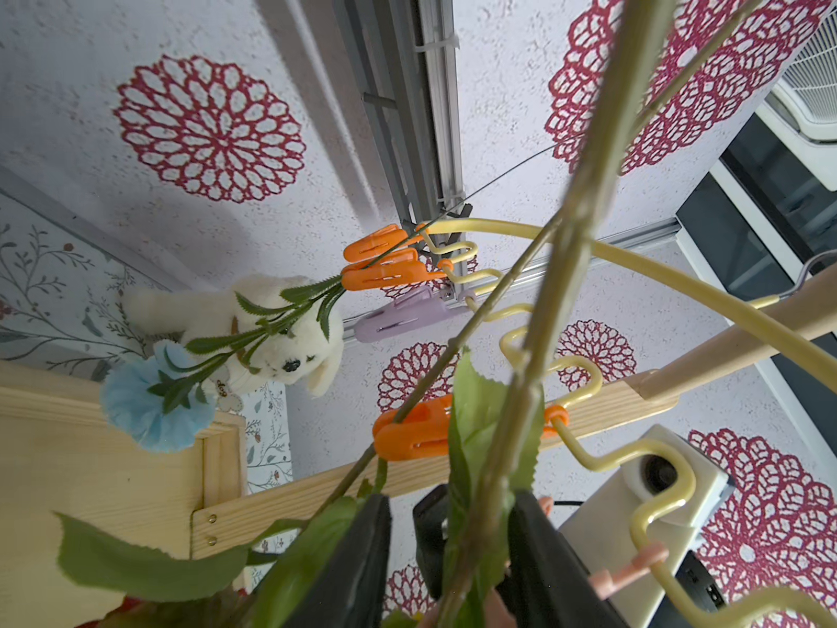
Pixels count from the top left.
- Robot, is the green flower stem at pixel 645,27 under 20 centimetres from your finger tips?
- Yes.
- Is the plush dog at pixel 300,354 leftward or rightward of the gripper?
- Left.
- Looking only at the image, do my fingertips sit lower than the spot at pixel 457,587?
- No.
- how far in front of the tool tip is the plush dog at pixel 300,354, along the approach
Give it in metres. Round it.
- 0.25 metres.
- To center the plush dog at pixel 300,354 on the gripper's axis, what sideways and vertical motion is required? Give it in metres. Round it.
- 0.17 metres to the left; 0.12 metres down.
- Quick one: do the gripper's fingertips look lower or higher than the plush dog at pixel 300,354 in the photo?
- Lower.
